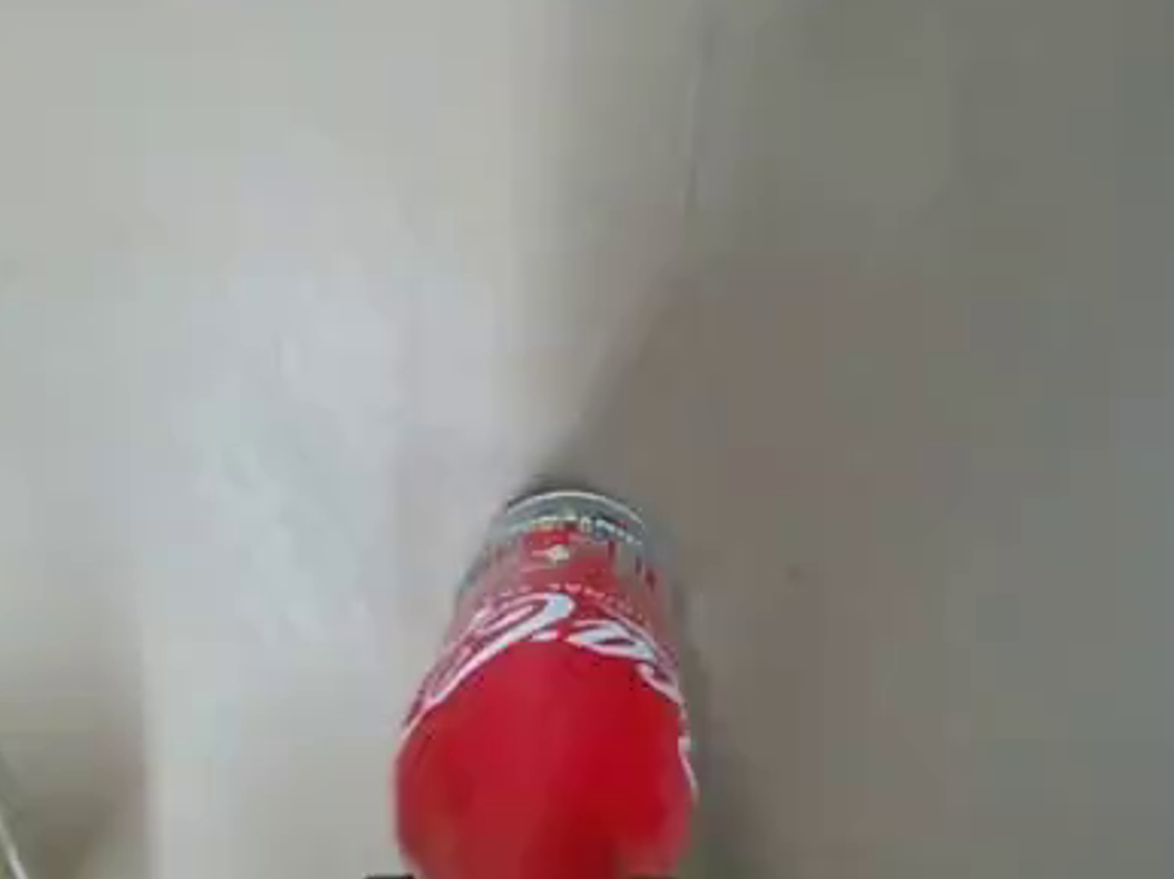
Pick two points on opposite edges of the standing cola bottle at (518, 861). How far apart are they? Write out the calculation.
Actual span ≈ 4.0 cm
Edges: (408, 860), (678, 863)
Span in pixels = √((678 − 408)² + (863 − 860)²) = 270 px
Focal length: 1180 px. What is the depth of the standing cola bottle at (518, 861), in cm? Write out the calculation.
Depth = focal length × actual span / span in pixels = 1180 × 4.0 / 270 = 17.5 cm
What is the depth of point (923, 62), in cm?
26.8
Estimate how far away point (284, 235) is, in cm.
28.7
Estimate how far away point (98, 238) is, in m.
0.289
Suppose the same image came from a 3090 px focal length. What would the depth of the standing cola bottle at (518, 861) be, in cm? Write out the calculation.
Depth = focal length × actual span / span in pixels = 3090 × 4.0 / 270 = 45.8 cm
